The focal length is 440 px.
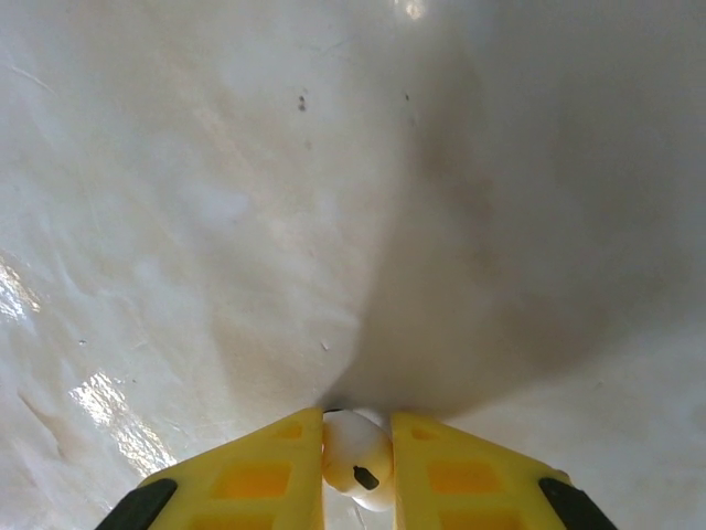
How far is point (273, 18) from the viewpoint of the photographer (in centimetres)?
6.8

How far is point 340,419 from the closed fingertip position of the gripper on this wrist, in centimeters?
0.5

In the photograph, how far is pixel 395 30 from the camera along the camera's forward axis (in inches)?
2.55

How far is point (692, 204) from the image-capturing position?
6.4 cm

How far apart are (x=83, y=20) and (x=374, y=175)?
0.059 m

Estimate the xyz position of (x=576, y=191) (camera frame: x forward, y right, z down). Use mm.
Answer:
(68, 35, -12)

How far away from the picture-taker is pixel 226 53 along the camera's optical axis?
0.238ft

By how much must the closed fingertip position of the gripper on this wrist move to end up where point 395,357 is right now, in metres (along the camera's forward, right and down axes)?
(-0.005, 0.008, -0.017)

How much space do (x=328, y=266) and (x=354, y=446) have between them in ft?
0.119

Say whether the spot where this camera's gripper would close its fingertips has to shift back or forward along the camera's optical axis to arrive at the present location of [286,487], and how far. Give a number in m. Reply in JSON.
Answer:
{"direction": "back", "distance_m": 0.031}

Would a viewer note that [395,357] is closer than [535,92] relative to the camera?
No

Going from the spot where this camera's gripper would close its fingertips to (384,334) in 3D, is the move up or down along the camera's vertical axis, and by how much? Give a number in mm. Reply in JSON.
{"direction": "up", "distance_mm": 22}

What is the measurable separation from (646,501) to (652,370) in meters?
0.032

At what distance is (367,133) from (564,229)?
36 millimetres

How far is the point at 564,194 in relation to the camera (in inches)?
2.68

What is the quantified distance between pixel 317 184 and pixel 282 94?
1.6 centimetres

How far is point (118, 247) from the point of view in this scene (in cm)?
9.5

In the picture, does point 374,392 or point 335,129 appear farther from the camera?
point 374,392

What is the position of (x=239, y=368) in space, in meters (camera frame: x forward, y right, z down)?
(0.101, -0.026, 0.023)

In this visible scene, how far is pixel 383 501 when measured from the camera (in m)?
0.091

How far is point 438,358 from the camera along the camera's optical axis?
0.086 metres

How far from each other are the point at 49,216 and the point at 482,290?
9.5 centimetres

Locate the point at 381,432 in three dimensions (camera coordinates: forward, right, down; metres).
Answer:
(0.091, 0.006, 0.034)

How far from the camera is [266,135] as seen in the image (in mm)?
77
